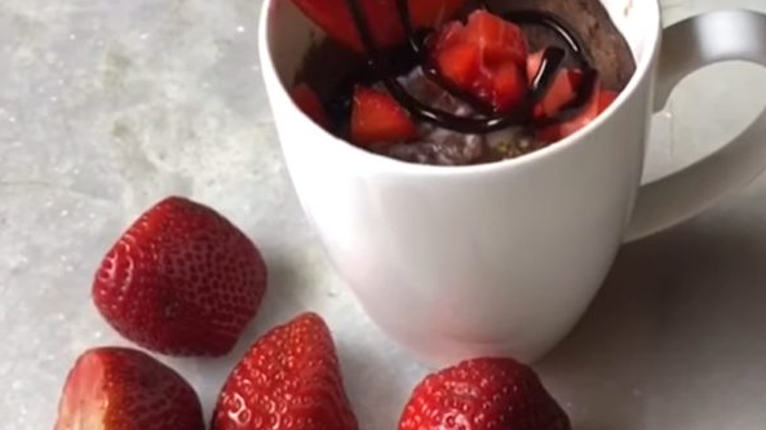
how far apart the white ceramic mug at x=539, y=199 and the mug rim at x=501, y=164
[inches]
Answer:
0.5 in or so.
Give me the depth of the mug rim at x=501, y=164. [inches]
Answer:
It's 17.0 in away.
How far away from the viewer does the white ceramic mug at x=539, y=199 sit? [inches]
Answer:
That's 17.4 in.
